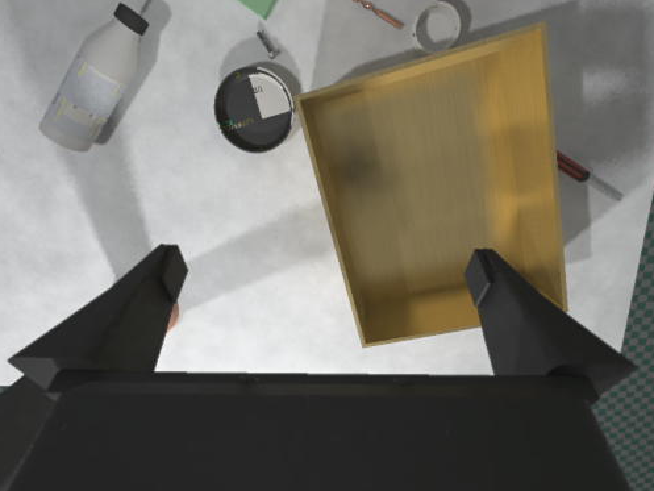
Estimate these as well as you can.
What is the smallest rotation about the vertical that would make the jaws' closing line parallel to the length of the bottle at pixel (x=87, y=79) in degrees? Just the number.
50

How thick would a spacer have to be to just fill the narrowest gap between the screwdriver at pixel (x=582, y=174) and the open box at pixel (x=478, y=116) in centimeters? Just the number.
2.6

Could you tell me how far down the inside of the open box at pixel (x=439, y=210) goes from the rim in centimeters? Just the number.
8.5

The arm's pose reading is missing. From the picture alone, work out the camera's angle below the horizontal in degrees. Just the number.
71

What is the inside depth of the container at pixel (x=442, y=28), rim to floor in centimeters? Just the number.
2.1

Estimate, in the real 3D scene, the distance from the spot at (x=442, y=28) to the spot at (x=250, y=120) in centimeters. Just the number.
22.9

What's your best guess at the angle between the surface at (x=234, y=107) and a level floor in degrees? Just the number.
0

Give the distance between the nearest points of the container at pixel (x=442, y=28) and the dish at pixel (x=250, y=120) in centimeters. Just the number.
13.8

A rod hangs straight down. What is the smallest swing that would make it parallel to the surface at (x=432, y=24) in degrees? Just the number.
90

